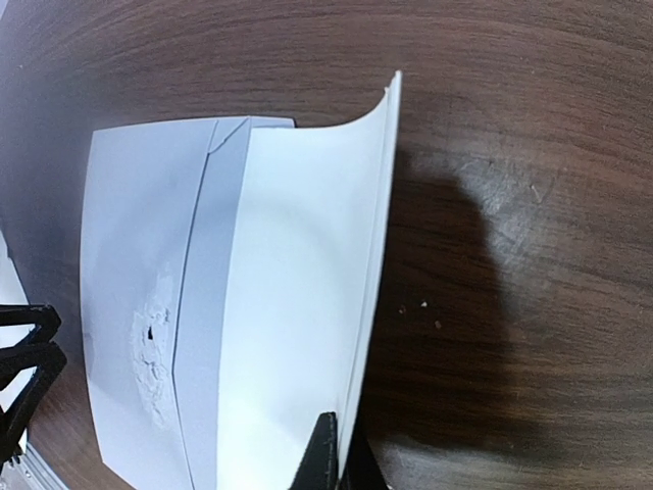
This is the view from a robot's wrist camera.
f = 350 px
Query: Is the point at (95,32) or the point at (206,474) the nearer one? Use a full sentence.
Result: In the depth comparison of the point at (95,32) and the point at (206,474), the closer one is the point at (206,474).
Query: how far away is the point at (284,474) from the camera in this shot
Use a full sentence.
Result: The z-distance from the camera to the point at (284,474) is 4.6 inches.
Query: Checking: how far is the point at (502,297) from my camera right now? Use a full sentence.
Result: The range from the camera to the point at (502,297) is 3.7 inches.
